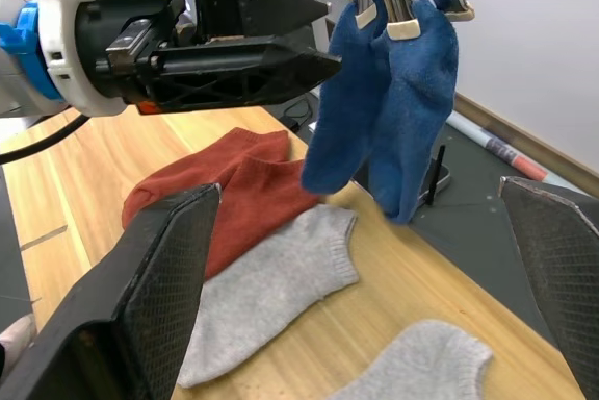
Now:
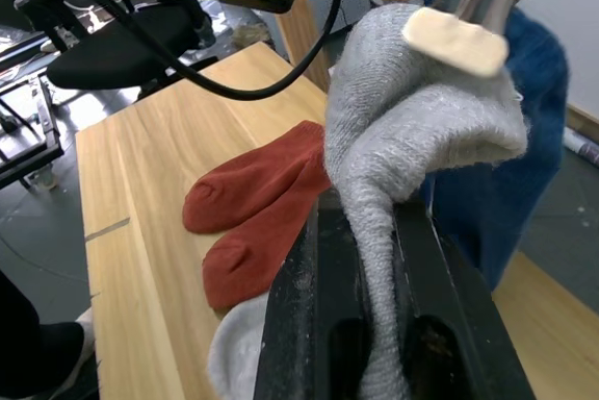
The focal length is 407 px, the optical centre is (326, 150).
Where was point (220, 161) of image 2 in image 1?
[157, 167]
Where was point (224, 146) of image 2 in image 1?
[160, 152]
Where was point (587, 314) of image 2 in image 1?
[463, 278]
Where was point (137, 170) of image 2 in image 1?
[71, 178]
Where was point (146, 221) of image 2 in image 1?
[84, 226]
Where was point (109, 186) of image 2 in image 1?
[42, 196]
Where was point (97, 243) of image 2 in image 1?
[33, 251]
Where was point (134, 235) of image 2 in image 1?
[73, 241]
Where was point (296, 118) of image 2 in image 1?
[229, 125]
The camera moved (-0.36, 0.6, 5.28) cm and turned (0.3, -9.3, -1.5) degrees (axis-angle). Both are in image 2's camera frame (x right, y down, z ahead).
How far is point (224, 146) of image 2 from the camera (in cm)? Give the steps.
Match in image 1: (160, 152)
Lens distortion: small
With the camera's turn undone = (160, 152) rotated by (-0.3, 9.3, 1.5) degrees = (233, 151)
Shift in x = 233 − 224 = 9 px, too small to triangulate
Depth by eye ≈ 46.8 cm
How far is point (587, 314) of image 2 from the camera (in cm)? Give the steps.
Match in image 1: (463, 278)
Lens distortion: small
With the camera's turn undone = (463, 278) rotated by (-0.3, 9.3, 1.5) degrees = (538, 294)
Shift in x = 538 − 587 = -49 px
Pixels from centre = 538 − 326 = 212 px
Depth = (focal length × move right − pixels from centre × move ahead) ÷ shift = (407 × (-0.36) − 212 × 5.28) ÷ (-49) = (-146.52 − 1119.36) ÷ (-49) = -1265.88 ÷ (-49) = 25.8 cm
